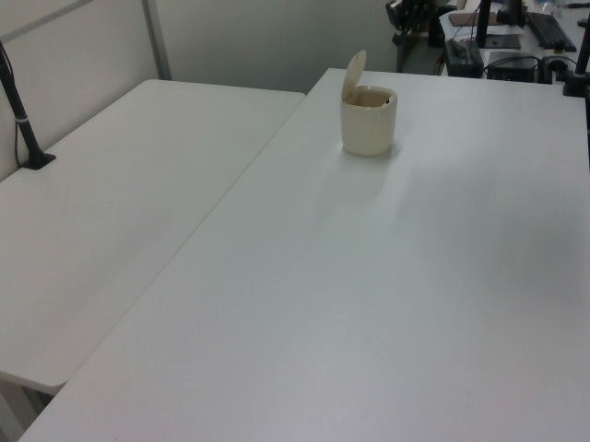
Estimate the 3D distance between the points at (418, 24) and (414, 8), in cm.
6.2
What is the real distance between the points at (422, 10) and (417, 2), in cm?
2.4
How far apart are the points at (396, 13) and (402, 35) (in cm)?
7.3
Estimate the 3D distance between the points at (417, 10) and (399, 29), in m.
0.049
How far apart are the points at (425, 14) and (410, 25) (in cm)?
4.0
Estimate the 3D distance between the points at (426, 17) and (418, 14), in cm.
3.5
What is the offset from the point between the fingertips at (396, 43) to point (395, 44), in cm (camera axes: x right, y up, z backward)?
-0.3, -0.4, 0.7
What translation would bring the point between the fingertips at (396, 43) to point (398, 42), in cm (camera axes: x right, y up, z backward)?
0.1, -0.3, 1.6
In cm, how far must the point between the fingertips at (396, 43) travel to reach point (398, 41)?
1.7
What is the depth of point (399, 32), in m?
1.193
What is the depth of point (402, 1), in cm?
112.9
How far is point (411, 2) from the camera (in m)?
1.130
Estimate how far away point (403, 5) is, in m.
1.129
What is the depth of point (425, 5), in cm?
114.5
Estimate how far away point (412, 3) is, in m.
1.133
